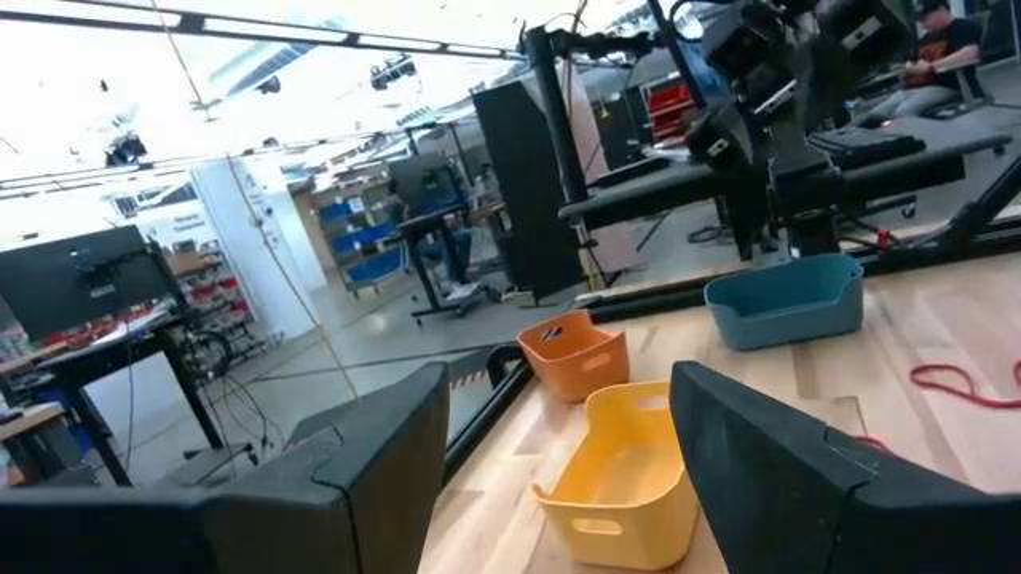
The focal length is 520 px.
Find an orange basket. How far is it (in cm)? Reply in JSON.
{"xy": [559, 345], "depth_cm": 70.5}
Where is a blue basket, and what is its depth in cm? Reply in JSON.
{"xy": [817, 287], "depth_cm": 59.4}
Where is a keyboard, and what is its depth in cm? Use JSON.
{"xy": [859, 145], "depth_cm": 94.1}
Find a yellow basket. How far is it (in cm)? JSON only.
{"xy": [635, 477], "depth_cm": 41.6}
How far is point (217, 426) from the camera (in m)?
3.451
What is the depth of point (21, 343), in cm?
223.3
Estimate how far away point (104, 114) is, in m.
4.260
